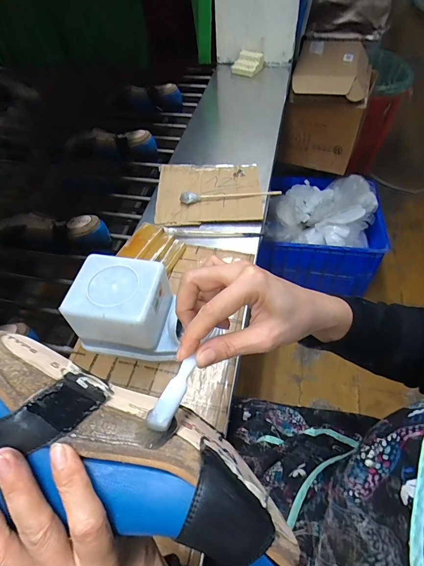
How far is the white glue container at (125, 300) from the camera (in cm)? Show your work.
Endpoints: (59, 307), (174, 307)
True span ~ 15.8 cm
Span in pixels = 174 - 59 = 115 px
Focal length ~ 330 px
Depth = focal length * true span / span in pixels = 330 * 15.8 / 115 = 45.3 cm
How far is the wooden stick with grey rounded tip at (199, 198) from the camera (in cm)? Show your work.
Endpoints: (179, 197), (280, 195)
True span ~ 19.9 cm
Span in pixels = sqrt((280 - 179)**2 + (197 - 195)**2) = 101 px
Depth = focal length * true span / span in pixels = 330 * 19.9 / 101 = 65.0 cm
